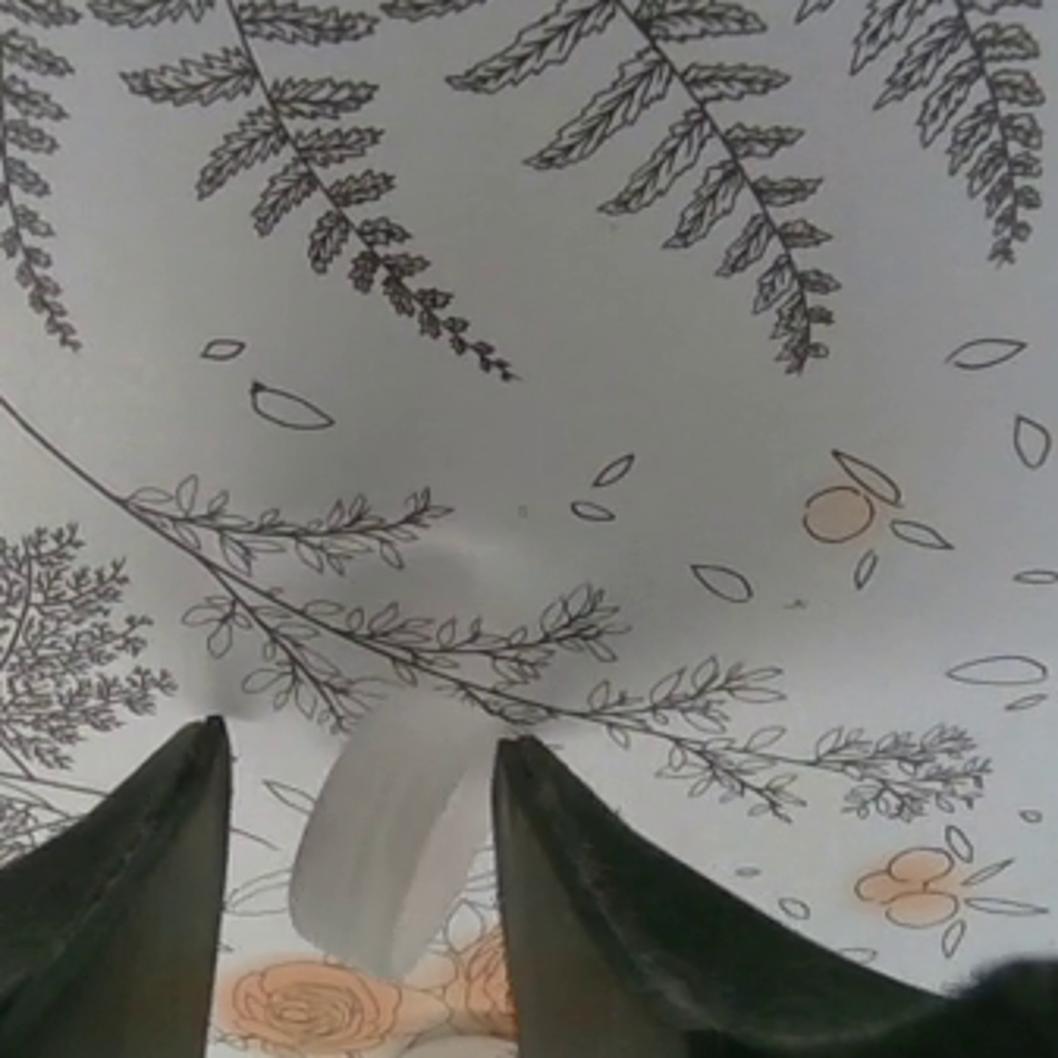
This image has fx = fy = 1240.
breadth of the tilted white bottle cap at (400,820): 2.1 cm
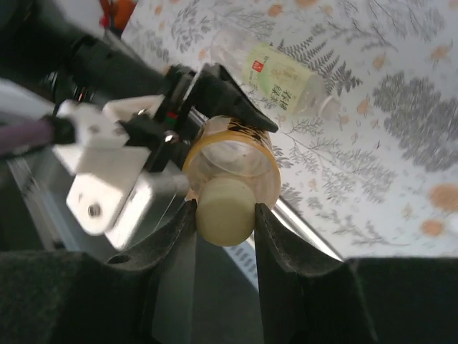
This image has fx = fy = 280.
breadth of the plain white cap at (225,211): 2.7 cm
